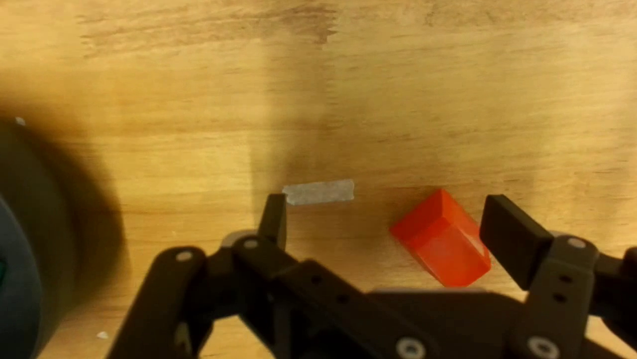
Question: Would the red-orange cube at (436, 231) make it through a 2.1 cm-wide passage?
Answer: No.

